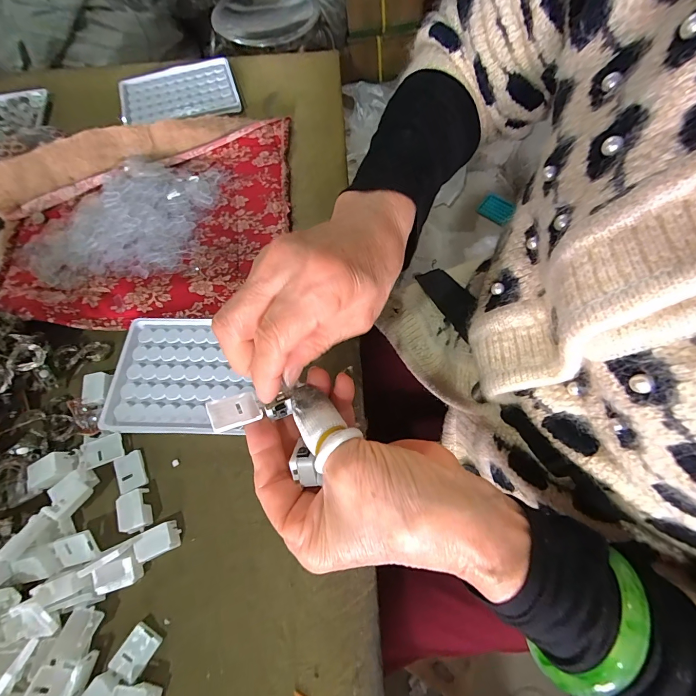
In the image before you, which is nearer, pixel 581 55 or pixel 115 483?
pixel 581 55

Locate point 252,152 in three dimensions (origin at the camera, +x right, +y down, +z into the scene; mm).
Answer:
(-101, -207, 373)

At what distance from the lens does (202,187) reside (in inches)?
13.94

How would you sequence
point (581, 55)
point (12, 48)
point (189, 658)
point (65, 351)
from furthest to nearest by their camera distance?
point (12, 48) → point (65, 351) → point (189, 658) → point (581, 55)

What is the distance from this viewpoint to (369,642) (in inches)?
8.68

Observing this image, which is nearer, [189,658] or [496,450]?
[189,658]

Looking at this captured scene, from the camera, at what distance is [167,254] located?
0.326 meters

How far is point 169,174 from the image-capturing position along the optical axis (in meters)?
0.353

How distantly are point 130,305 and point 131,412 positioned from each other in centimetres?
9.7

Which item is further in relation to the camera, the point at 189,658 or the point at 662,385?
the point at 189,658

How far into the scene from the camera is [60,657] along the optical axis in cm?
21.0

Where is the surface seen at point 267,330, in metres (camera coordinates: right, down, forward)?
(-0.039, -0.008, 0.169)

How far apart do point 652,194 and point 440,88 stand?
189mm

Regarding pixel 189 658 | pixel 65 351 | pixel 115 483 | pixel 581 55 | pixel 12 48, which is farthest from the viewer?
pixel 12 48

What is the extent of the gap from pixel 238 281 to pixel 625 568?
33.0cm

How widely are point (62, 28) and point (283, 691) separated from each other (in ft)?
5.393

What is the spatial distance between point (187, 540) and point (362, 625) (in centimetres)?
12.9

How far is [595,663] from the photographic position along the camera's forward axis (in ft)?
0.544

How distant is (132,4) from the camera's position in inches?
43.56

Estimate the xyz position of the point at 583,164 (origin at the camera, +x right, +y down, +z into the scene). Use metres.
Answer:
(0.112, -0.087, 0.168)

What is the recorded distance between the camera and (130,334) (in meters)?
0.294

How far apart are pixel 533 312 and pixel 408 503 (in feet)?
0.434

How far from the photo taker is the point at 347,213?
21.7cm
